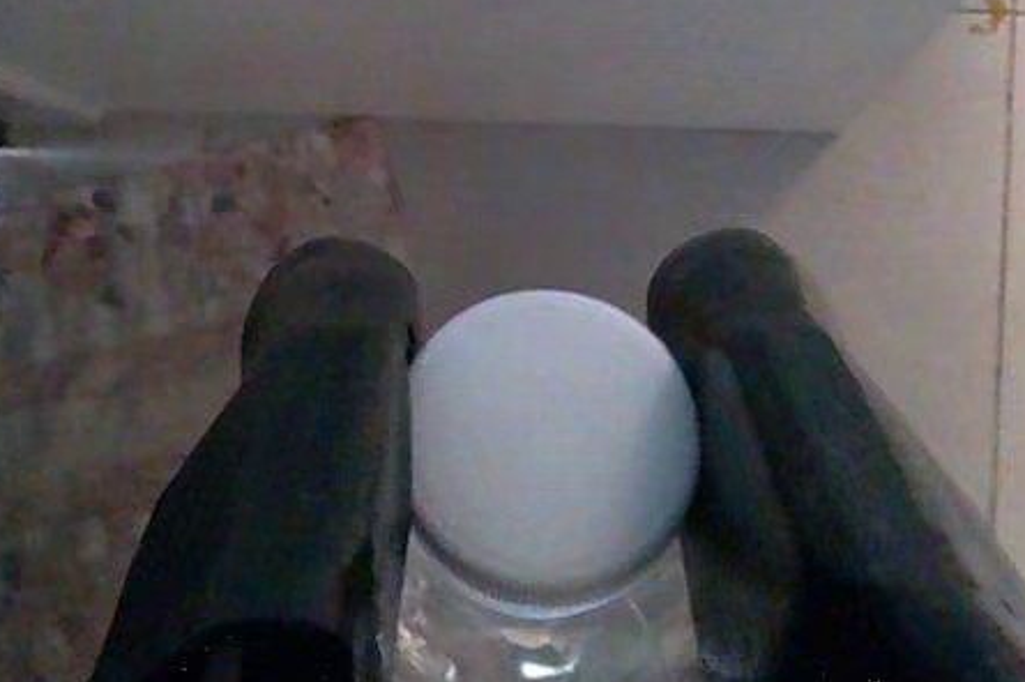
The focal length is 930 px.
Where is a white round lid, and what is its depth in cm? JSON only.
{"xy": [551, 408], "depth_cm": 8.2}
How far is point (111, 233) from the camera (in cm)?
74.6
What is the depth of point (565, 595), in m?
0.077
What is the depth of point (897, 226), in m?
0.624
